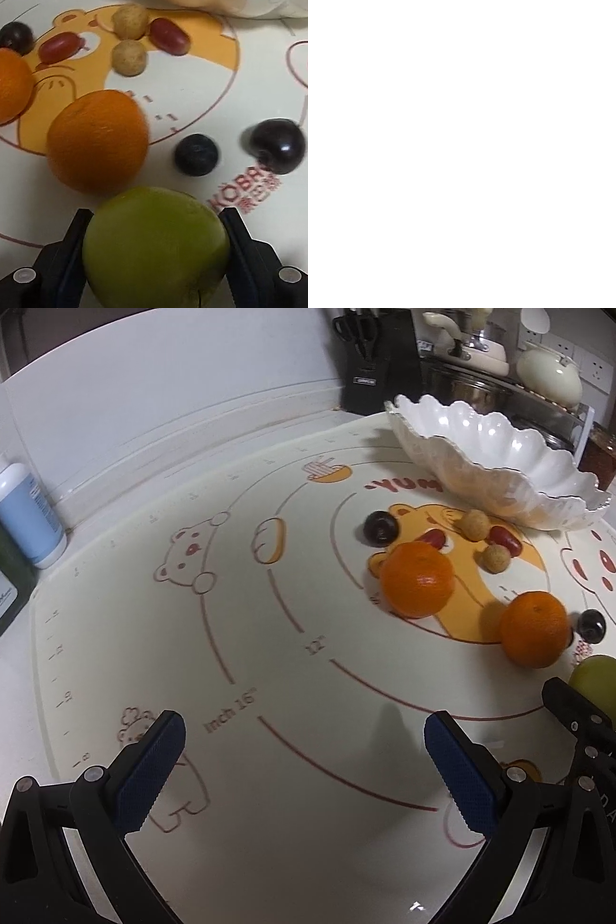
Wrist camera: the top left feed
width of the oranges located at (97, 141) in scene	4.5 cm.
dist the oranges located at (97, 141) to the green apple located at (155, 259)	5.6 cm.
